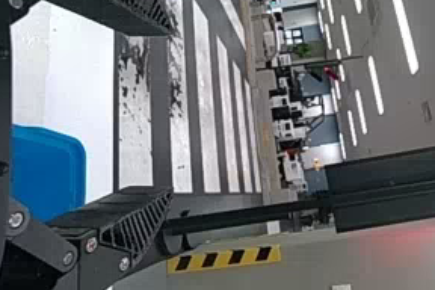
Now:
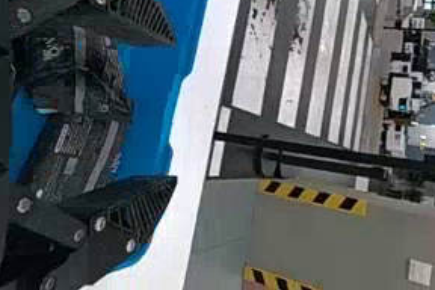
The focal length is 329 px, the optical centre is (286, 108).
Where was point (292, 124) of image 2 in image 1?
[189, 189]
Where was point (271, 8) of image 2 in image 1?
[141, 81]
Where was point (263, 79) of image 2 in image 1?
[148, 153]
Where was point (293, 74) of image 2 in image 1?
[179, 139]
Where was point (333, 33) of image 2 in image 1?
[209, 89]
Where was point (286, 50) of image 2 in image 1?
[166, 118]
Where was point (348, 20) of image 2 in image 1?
[221, 72]
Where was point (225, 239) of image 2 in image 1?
out of view
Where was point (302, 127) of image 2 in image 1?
[201, 188]
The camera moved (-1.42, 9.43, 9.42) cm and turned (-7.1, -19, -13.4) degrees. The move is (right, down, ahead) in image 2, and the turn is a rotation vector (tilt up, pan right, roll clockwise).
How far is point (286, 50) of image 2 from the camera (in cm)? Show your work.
Match in image 1: (166, 118)
Lens distortion: small
With the camera's turn undone = (166, 118) rotated by (7.1, 19, 13.4) degrees = (284, 63)
Parallax in y = 63 - 50 = 13 px
Pixels from centre = 63 - 108 = -45 px
Depth = (focal length * move down - pixels from centre * move ahead) / parallax = (329 * 9.43 - (-45) * 9.42) / 13 = (3102.47 - (-423.9)) / 13 = 3526.37 / 13 = 271.3 cm
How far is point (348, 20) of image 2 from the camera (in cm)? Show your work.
Match in image 1: (221, 72)
Lens distortion: small
With the camera's turn undone = (221, 72) rotated by (7.1, 19, 13.4) degrees = (345, 29)
Parallax in y = 29 - 20 = 9 px, too small to triangulate
Estimated depth: about 440.1 cm
